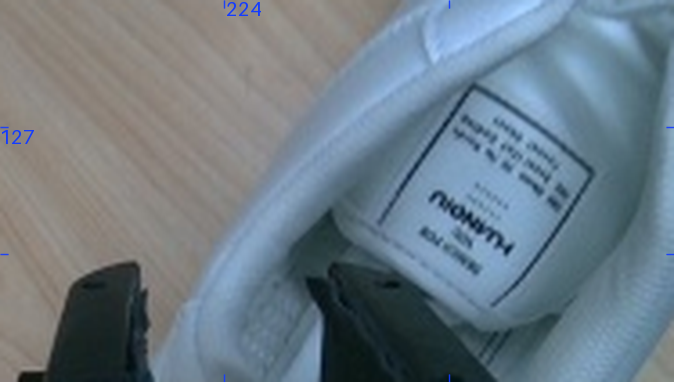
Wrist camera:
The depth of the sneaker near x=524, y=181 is 19 cm.
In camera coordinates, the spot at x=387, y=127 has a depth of 15 cm.
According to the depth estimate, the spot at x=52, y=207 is 22 cm from the camera.
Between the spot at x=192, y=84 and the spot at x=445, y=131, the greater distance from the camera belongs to the spot at x=192, y=84.
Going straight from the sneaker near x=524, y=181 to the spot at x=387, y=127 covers 5 cm.
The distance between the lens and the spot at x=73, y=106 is 24 cm.
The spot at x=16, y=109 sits 23 cm from the camera.
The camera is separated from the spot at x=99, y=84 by 24 cm.
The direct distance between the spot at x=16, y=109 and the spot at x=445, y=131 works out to 13 cm.
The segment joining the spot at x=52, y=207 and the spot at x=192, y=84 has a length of 6 cm.
